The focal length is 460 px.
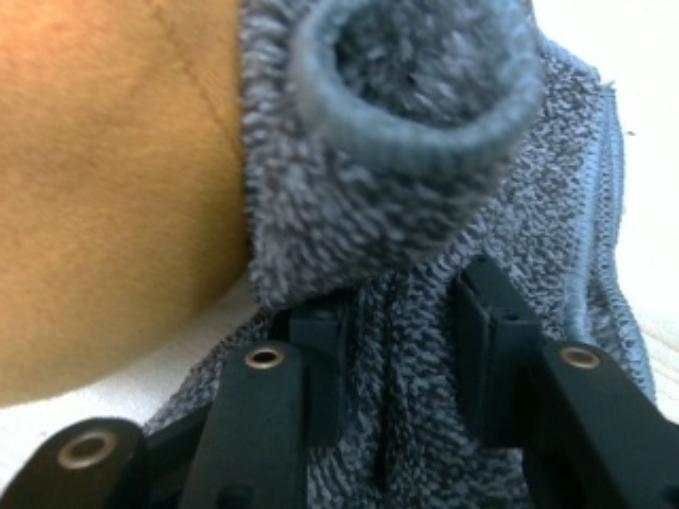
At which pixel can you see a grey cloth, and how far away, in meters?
(406, 308), 0.088 meters

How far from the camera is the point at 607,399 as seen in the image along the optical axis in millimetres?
59

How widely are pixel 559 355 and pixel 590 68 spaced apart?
3.70 inches

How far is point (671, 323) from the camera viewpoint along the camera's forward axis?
0.122 m

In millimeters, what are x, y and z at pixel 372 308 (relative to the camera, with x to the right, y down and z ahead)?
(6, 10, 89)

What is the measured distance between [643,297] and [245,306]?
106 millimetres

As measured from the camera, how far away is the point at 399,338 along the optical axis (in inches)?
3.40

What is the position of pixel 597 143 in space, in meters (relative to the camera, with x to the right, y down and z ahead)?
(0.065, -0.028, 0.114)

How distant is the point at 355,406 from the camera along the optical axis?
0.279 ft

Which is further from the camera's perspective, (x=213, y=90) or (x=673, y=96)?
(x=673, y=96)

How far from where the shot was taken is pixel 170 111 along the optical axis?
0.083 m

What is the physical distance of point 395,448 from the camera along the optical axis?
0.276ft

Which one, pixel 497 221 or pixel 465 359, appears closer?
pixel 465 359

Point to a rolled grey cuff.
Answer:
(416, 85)

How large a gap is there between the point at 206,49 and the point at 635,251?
0.394 feet

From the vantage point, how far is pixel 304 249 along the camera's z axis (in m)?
0.075

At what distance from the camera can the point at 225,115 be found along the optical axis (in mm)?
71

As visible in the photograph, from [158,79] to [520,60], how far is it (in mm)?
59

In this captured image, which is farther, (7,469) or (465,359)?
(7,469)
